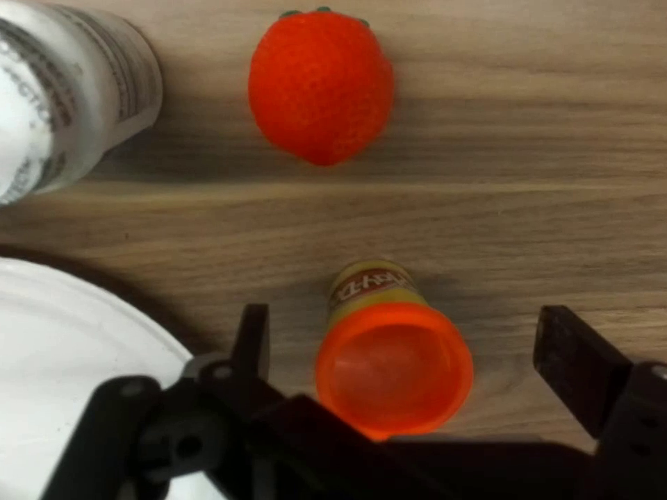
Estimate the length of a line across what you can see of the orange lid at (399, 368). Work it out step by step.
True size ≈ 5.0 cm
Endpoints: (316, 381), (471, 357)
Apparent size = √((471 − 316)² + (381 − 357)²) = 157 px
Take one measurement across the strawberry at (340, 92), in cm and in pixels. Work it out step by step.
True size ≈ 4.4 cm
Endpoints: (251, 61), (390, 110)
Apparent size = √((390 − 251)² + (110 − 61)²) = 147 px
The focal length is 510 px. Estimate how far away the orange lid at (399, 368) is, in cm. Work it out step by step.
Distance = focal length × true size / apparent size = 510 × 5.0 / 157 = 16.2 cm
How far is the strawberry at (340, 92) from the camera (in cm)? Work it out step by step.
Distance = focal length × true size / apparent size = 510 × 4.4 / 147 = 15.3 cm
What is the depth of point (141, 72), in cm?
15.5
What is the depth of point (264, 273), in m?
0.210
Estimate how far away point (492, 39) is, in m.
0.176
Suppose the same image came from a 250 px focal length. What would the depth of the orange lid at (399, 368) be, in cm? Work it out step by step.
Distance = focal length × true size / apparent size = 250 × 5.0 / 157 = 8.0 cm
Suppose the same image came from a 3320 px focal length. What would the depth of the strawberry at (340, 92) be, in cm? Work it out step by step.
Distance = focal length × true size / apparent size = 3320 × 4.4 / 147 = 99.4 cm
